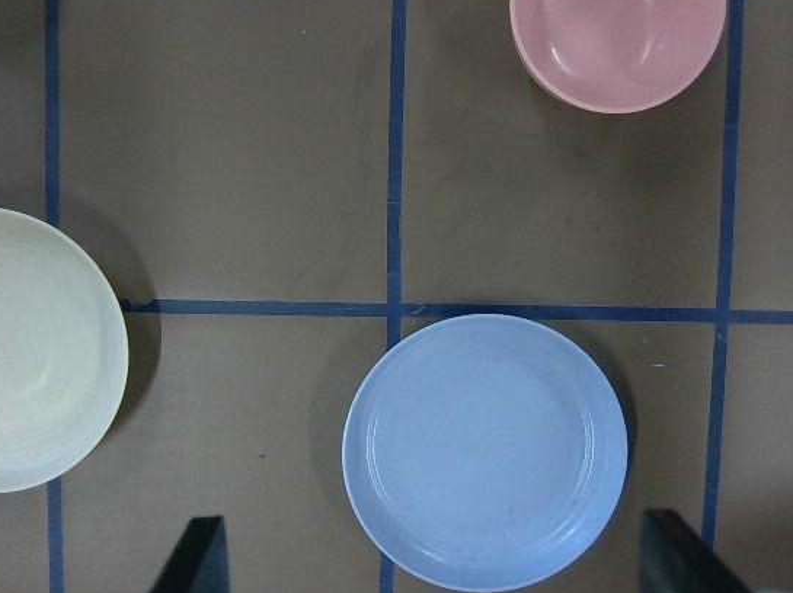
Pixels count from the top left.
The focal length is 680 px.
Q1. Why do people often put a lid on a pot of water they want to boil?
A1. A lid keeps the heat in, so the water boils sooner.

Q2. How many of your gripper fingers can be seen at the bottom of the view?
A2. Two of your gripper fingers can be seen.

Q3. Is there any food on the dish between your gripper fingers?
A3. No, that dish is empty.

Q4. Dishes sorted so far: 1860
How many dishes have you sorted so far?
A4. You have sorted 1860 dishes so far.

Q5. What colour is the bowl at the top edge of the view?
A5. Pink.

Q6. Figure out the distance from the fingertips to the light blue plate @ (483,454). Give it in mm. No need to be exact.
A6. About 350 mm

